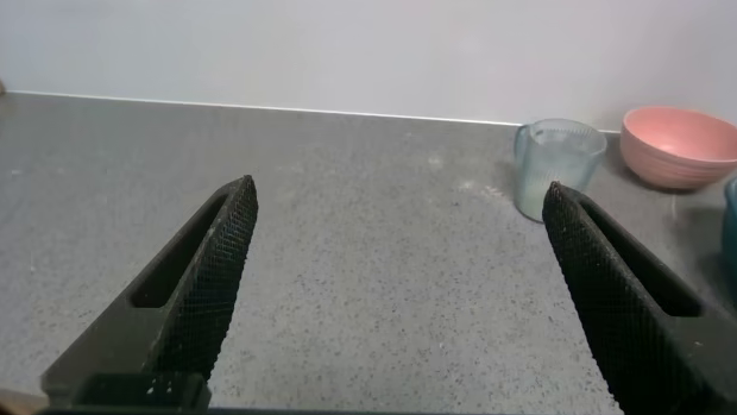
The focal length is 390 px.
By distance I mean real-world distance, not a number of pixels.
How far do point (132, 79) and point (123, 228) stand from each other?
0.447m

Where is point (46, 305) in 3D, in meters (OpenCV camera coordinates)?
(-0.348, 0.106, 0.409)

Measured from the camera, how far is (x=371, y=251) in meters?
0.459

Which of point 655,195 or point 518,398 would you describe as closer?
point 518,398

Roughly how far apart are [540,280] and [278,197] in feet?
1.153

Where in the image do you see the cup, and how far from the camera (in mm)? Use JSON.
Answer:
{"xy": [558, 165], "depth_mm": 432}

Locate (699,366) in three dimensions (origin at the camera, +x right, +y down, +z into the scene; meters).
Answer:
(0.056, 0.027, 0.064)

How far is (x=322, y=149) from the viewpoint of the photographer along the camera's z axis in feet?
2.097

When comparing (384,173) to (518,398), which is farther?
(384,173)

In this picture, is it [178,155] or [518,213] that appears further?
[178,155]

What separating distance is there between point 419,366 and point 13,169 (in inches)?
27.98

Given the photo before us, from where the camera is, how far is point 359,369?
1.143 ft

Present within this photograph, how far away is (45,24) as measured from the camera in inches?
29.74

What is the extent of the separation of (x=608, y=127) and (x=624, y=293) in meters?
0.688

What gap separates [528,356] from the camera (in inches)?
13.95

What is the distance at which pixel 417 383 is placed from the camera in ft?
1.105

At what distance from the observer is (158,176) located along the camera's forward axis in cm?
59.2

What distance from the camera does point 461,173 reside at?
0.578 metres

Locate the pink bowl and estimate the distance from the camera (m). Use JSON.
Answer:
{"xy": [686, 145], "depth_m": 0.550}
